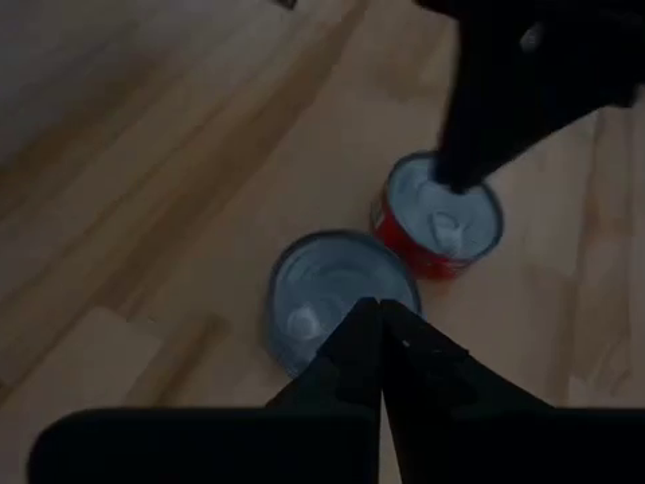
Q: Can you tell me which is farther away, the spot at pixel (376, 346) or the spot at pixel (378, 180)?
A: the spot at pixel (378, 180)
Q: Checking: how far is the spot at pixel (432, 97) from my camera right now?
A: ~0.390 m
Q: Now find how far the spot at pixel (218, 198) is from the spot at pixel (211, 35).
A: ~0.161 m
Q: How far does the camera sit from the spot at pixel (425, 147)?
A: ~0.354 m
